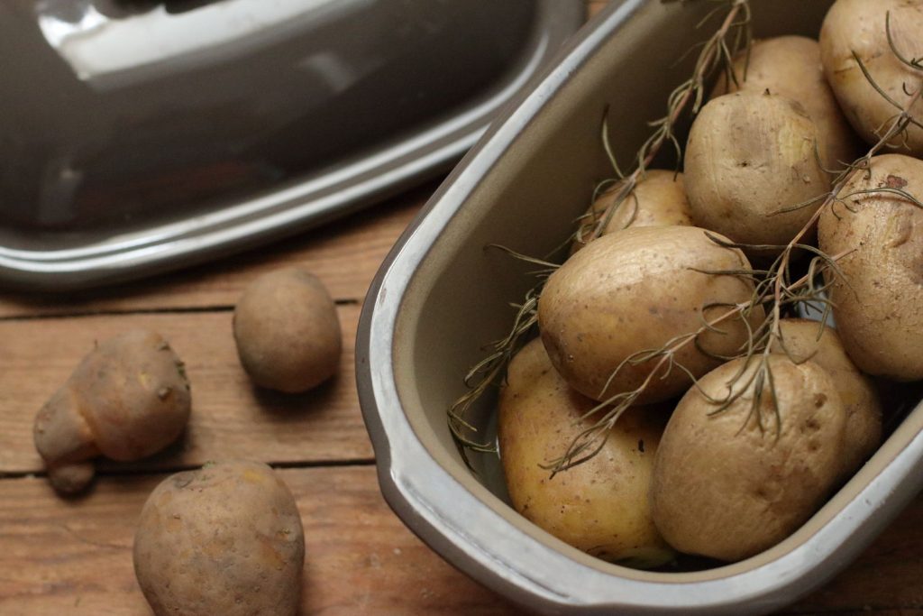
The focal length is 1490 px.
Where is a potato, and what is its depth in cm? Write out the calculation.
Pixel: (585, 487)
Edges: (509, 363), (652, 566)
Size in the image = sqrt((652 - 509)**2 + (566 - 363)**2) = 248 px
Actual size ~ 7.8 cm
Depth = focal length * actual size / size in the image = 1490 * 7.8 / 248 = 46.9 cm
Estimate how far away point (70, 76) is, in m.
0.598
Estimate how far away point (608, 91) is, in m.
0.512
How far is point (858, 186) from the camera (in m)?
0.457
